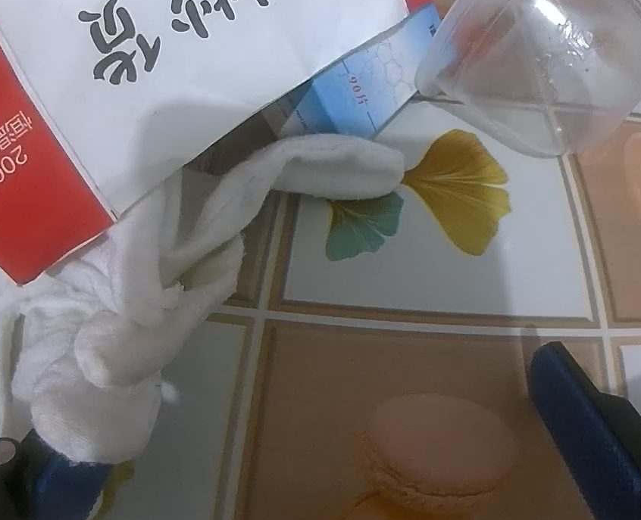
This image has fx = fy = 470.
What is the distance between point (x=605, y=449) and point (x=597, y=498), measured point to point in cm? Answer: 1.1 cm
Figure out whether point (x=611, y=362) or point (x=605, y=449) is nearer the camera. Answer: Point (x=605, y=449)
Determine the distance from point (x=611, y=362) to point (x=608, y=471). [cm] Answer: 6.4 cm
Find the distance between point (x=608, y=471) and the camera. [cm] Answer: 7.0 cm
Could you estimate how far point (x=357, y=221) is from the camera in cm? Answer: 15.7 cm
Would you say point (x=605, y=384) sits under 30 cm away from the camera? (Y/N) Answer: Y
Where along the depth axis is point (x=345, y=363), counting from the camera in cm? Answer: 13.2 cm
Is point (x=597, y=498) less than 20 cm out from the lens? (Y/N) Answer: Y
